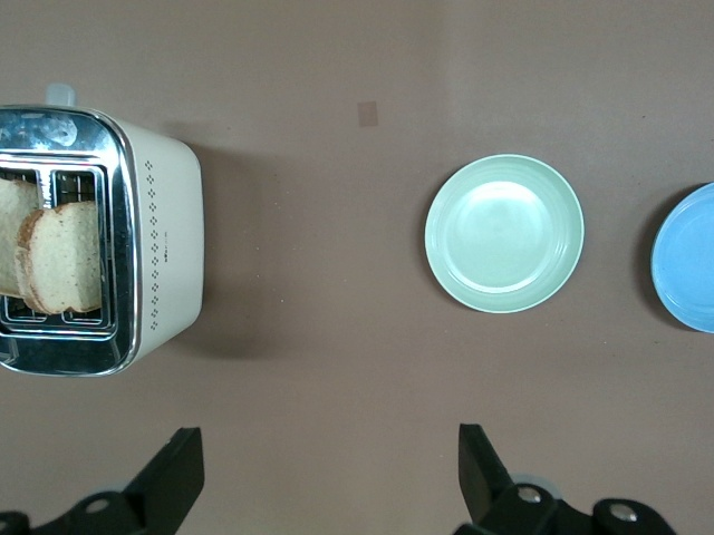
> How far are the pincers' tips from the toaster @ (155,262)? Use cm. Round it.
I estimate 33 centimetres.
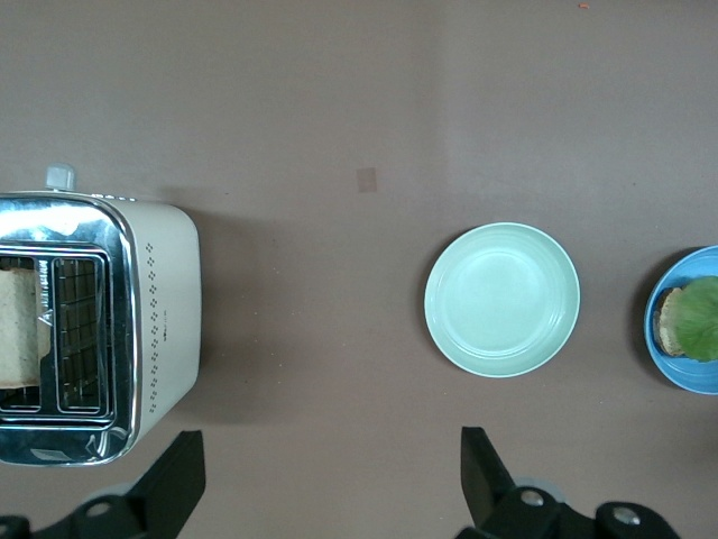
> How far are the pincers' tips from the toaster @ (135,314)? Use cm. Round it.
I estimate 29 centimetres.
